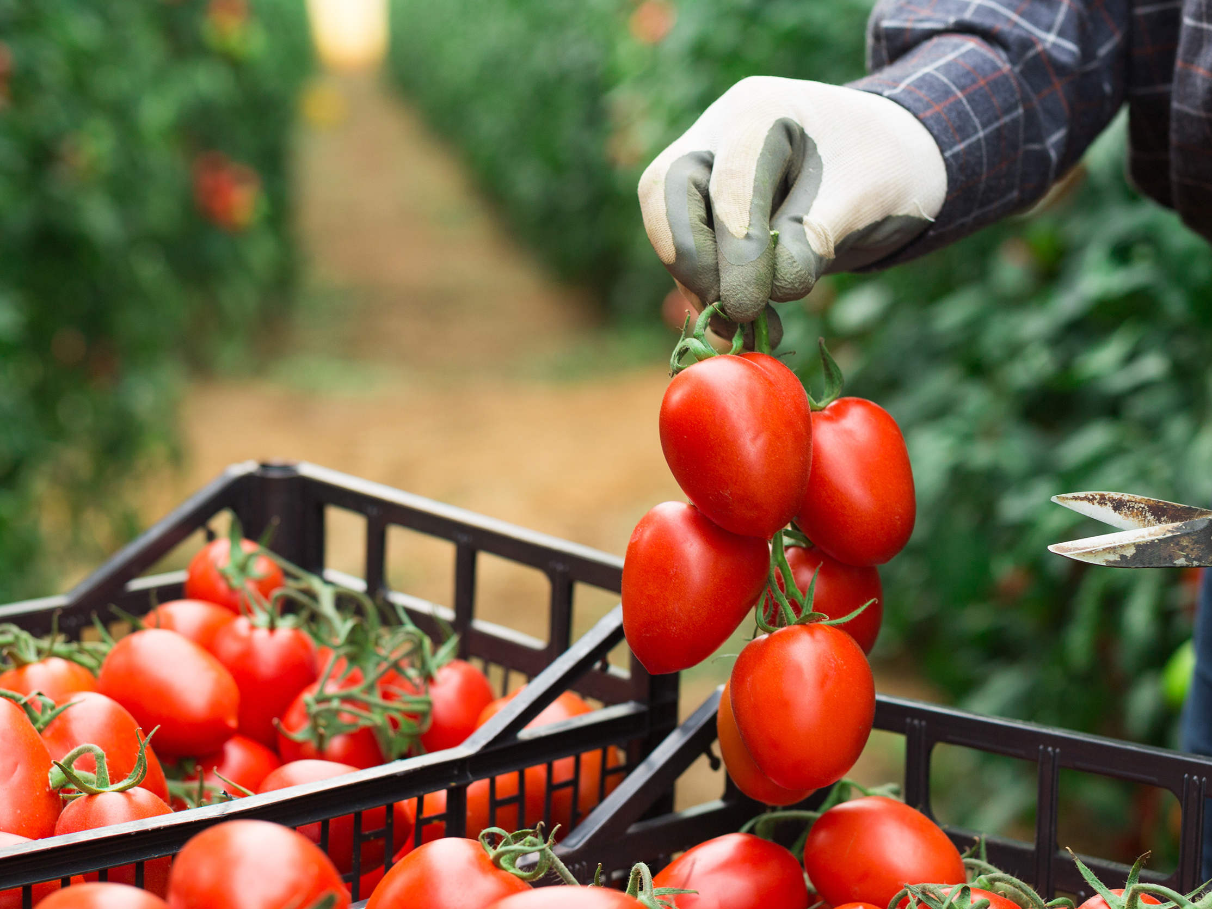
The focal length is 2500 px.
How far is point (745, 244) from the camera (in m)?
1.027
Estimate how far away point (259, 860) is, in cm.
83.8
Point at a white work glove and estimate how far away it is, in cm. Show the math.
Location: (789, 191)
Opposite edges: (647, 232), (936, 145)
Size in the image = √((936 − 647)² + (232 − 145)²) = 302 px
Real size ≈ 12.9 cm
Distance from the camera = focal length × real size ÷ size in the image = 2500 × 12.9 ÷ 302 = 106.8 cm
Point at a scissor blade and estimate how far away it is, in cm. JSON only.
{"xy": [1150, 547], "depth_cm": 100.8}
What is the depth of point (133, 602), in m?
1.381
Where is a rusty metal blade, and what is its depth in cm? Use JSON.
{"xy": [1129, 509], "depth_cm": 102.2}
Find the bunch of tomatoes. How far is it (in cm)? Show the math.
Location: (773, 558)
Opposite edges: (761, 330), (789, 803)
Size in the image = √((789 − 761)² + (803 − 330)²) = 474 px
Real size ≈ 19.3 cm
Distance from the camera = focal length × real size ÷ size in the image = 2500 × 19.3 ÷ 474 = 101.8 cm
